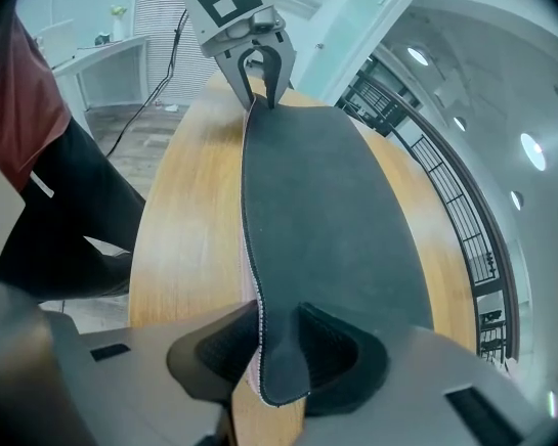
Prompt: Tell me the distance from the viewpoint to point (281, 181). Answer in a sentence.
Response: As far as I can tell, point (281, 181) is 0.149 metres from the camera.

Prompt: How far apart are point (329, 91) and point (335, 263) in real space, point to point? Answer in a sentence.
Response: Between point (329, 91) and point (335, 263), the distance is 2.045 metres.

Prompt: Find the depth of point (190, 312). Answer in a sentence.
Response: The z-distance from the camera to point (190, 312) is 0.095 metres.

Prompt: From the camera, how far is point (329, 91)? Answer in a sentence.
Response: The camera is separated from point (329, 91) by 1.397 metres.

